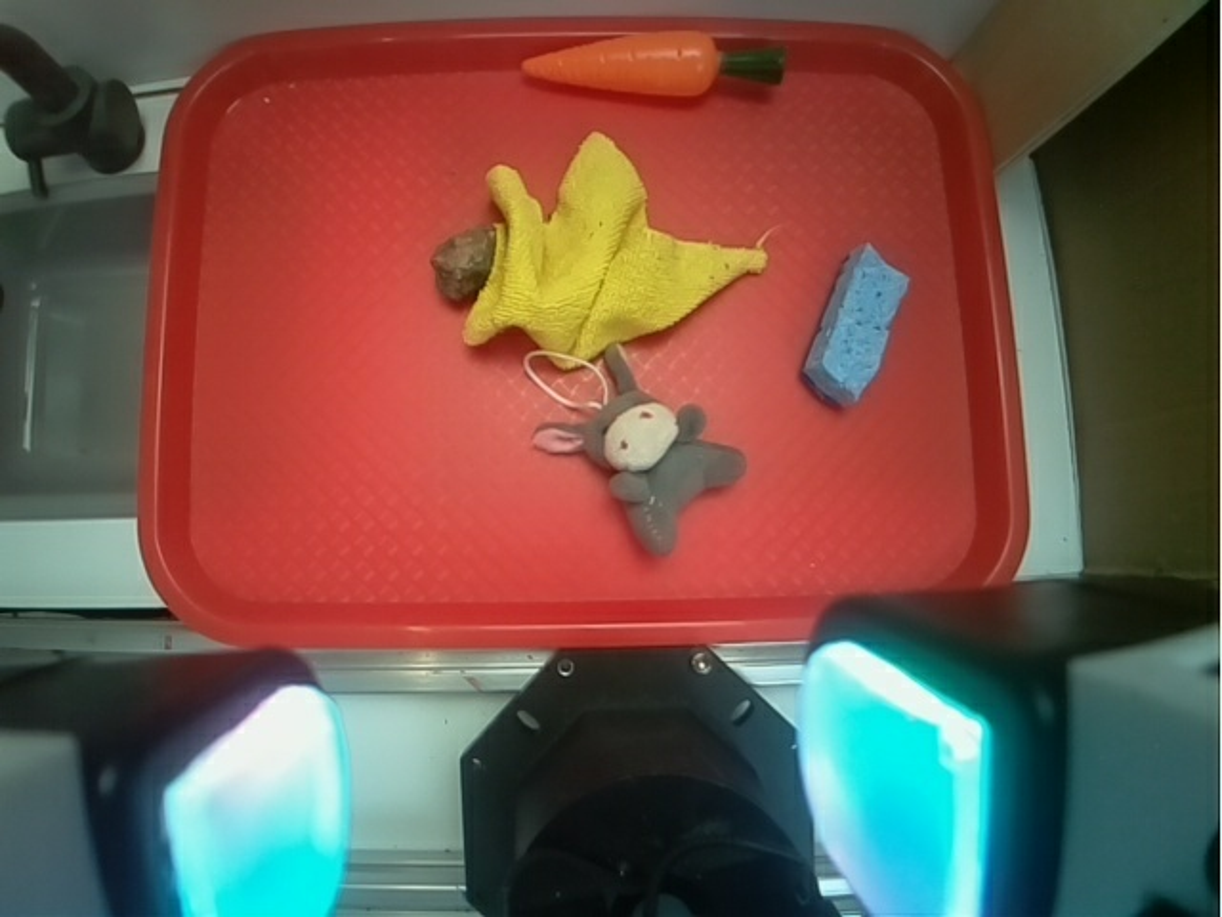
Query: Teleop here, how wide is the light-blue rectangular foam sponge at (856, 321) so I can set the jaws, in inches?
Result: It's about 1.2 in across.
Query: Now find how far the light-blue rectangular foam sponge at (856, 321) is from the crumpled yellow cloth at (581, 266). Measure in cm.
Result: That's roughly 12.9 cm.
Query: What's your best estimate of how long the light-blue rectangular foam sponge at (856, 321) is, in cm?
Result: 7.3 cm or so.
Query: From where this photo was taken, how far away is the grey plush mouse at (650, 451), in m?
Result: The grey plush mouse at (650, 451) sits about 0.265 m away.
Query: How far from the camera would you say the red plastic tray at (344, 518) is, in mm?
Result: Somewhere near 296 mm.
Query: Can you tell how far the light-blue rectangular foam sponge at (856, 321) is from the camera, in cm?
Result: I'd say 28.6 cm.
